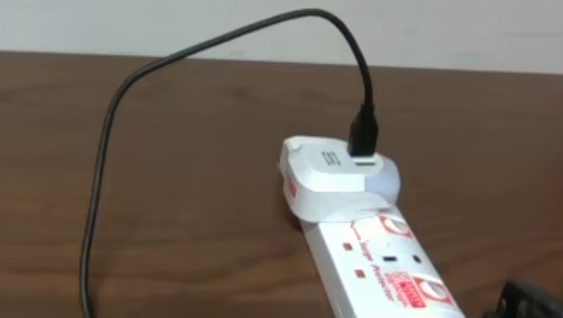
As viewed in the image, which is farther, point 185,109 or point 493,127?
point 493,127

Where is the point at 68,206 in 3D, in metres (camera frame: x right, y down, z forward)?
(-0.145, 0.032, 0.365)

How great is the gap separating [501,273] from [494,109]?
9.95 inches

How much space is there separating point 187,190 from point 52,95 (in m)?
0.18

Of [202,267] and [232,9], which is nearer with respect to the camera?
[202,267]

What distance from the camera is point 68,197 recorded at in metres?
0.37

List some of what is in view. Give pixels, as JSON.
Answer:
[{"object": "charger cable", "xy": [90, 225]}]

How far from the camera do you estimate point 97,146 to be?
0.43 meters

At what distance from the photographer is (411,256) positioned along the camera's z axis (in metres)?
0.34

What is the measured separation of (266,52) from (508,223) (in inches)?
12.27

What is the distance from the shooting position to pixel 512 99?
622mm

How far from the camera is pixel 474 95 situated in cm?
61.8

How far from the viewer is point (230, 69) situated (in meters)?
0.59

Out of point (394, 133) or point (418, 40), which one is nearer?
point (394, 133)

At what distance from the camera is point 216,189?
41.0 centimetres

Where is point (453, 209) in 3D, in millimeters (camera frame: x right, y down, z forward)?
(124, 37, 437)

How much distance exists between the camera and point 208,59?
604mm

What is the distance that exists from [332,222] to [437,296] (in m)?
0.07
